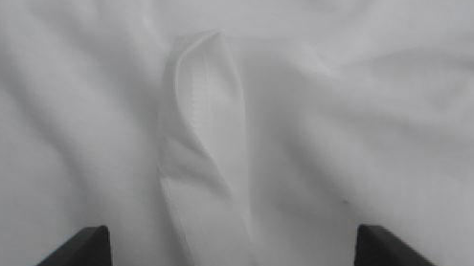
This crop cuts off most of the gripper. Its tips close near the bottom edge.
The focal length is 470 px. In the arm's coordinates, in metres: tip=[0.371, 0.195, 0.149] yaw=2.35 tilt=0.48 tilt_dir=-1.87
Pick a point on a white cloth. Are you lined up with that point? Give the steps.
White cloth: pixel (357, 93)
Going straight down, the gripper lands at: (264, 228)
Error right in the picture ~ 0.034 m
Error up in the picture ~ 0.051 m
Picture right, in the arm's axes = (cos(yaw), sin(yaw)) = (cos(2.35), sin(2.35)) = (-0.703, 0.711)
Picture up, in the arm's axes = (-sin(yaw), cos(yaw)) = (-0.711, -0.703)
Move = error right * picture right + error up * picture up = 0.034 * (-0.703, 0.711) + 0.051 * (-0.711, -0.703) = (-0.060, -0.012) m
New position = tip + move = (0.371, 0.195) + (-0.060, -0.012) = (0.311, 0.183) m
Distance to move = sqrt((-0.060)**2 + (-0.012)**2) = 0.061 m
Lined up (within 0.02 m)? 0.061 >= 0.02, so no
